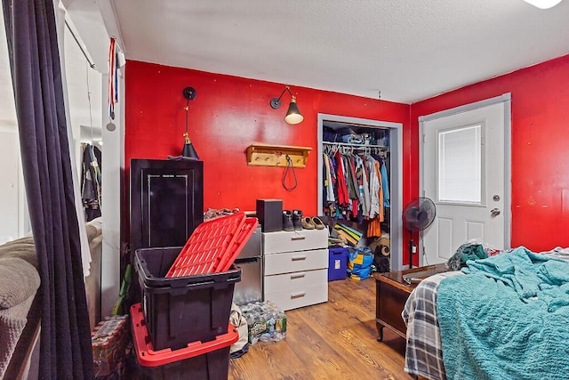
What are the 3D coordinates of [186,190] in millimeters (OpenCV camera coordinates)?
(-730, 0, 2152)

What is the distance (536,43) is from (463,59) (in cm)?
49

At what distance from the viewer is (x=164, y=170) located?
2104 millimetres

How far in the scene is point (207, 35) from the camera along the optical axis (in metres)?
2.17

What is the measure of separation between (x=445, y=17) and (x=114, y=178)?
8.25ft

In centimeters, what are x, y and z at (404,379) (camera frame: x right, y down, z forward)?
(70, 110, 168)

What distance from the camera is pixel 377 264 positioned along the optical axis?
155 inches

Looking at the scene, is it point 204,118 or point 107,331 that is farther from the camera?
point 204,118

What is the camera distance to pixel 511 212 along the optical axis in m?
2.85

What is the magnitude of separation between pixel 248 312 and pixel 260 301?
31 centimetres

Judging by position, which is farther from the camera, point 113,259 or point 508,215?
point 508,215

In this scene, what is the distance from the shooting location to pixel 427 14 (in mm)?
1874

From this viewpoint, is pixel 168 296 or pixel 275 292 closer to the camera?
pixel 168 296

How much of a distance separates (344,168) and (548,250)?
2105 mm

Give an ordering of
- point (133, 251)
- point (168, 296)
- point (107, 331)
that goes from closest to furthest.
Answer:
point (168, 296) < point (107, 331) < point (133, 251)

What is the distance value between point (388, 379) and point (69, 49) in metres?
2.89

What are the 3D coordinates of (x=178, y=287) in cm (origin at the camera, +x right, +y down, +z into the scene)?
(-39, 36, 106)

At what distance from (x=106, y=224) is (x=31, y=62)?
150cm

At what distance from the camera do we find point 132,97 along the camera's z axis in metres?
2.62

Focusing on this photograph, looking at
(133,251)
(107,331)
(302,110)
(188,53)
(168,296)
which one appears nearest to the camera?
(168,296)

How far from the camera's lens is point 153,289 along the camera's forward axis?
3.43 ft

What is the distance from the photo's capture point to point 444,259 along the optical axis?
344 cm

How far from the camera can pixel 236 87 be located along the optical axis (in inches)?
118
